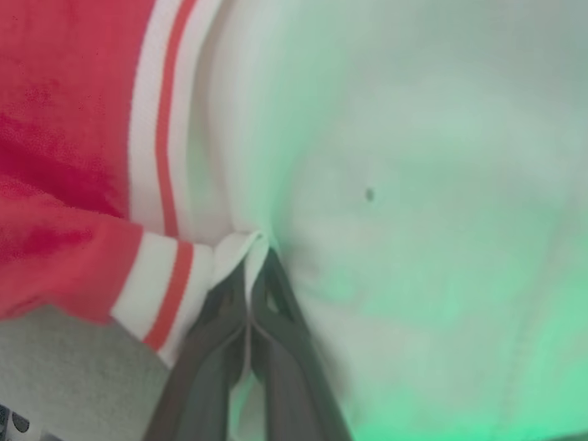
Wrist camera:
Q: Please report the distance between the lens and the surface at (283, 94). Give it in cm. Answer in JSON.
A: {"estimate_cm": 7.8}
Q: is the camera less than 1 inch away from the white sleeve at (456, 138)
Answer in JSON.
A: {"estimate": false}
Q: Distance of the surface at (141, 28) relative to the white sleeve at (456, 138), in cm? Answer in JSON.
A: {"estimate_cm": 6.4}
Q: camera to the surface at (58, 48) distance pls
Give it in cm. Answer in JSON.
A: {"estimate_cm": 8.4}
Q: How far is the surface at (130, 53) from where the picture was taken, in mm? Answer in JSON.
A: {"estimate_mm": 80}
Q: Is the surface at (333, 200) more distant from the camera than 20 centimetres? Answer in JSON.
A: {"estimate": false}
